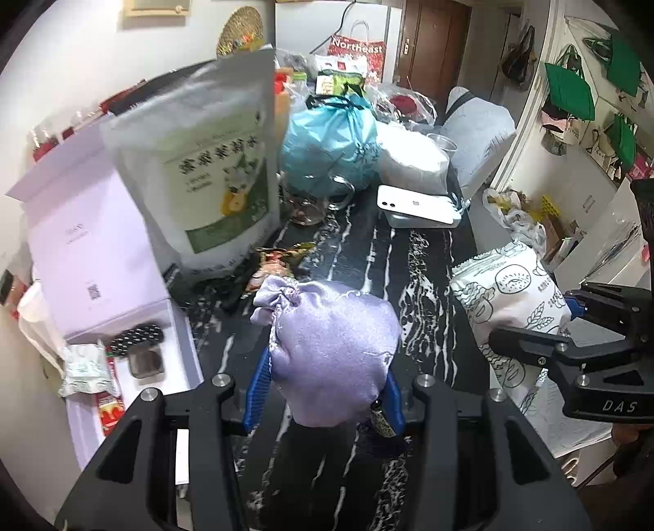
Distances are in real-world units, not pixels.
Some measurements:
Checking: how far is the spot at pixel column 336, row 105 from the spot at pixel column 256, row 440? Roughly is fine.
Answer:
About 0.56 metres, straight-line.
Checking: how far is the spot at pixel column 345, row 226 from the spot at pixel column 178, row 99? Roughly is fine.
Answer:
About 0.36 metres, straight-line.
Checking: how far is the spot at pixel column 144, row 324 from the spot at pixel column 399, row 264? Roughly is fine.
Answer:
About 0.43 metres, straight-line.
Depth check: is the spot at pixel column 345, row 226 in front of the spot at pixel column 256, row 440 from the camera's point of view? Yes or no?
Answer:
no
I'm trying to tell which is farther from the camera, the spot at pixel column 399, row 264 or the spot at pixel column 266, row 418.
Answer:
The spot at pixel column 399, row 264 is deeper.
